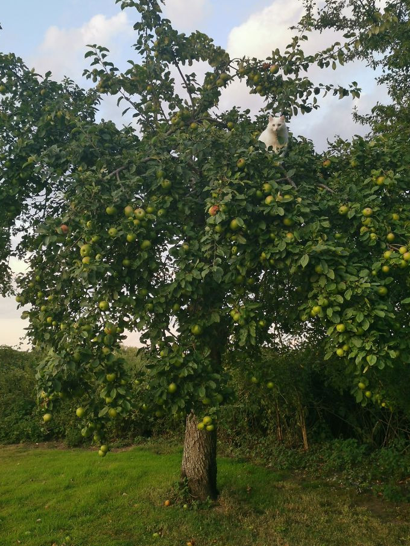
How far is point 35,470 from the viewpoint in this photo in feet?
25.6

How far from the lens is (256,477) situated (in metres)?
6.78

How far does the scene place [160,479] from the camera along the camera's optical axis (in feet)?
21.8

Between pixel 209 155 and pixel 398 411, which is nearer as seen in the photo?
pixel 209 155

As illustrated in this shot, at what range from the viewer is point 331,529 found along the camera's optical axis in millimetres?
4985

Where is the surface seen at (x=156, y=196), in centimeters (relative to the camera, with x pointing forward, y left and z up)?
(424, 43, 69)

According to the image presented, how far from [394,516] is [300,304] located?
291 centimetres

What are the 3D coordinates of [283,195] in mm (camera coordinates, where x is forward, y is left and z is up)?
(3950, -650, 645)

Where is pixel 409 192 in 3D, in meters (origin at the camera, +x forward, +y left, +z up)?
(4.89, -2.11, 0.83)

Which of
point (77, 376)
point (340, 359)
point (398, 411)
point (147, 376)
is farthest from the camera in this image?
point (398, 411)

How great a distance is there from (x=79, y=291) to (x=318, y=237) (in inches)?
81.3

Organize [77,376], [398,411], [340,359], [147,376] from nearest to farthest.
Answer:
[77,376] → [147,376] → [340,359] → [398,411]

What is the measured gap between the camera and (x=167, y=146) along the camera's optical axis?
457 cm

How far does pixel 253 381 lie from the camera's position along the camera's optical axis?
4.31m

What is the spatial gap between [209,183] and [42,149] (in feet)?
6.15

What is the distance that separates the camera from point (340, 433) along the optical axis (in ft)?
27.1

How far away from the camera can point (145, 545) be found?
4.61 meters

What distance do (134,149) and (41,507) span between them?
455 centimetres

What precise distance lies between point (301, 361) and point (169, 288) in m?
4.61

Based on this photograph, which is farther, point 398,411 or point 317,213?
point 398,411

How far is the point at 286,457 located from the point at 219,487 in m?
2.07

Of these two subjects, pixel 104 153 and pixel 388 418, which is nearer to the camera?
pixel 104 153

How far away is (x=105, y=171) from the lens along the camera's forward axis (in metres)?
4.05
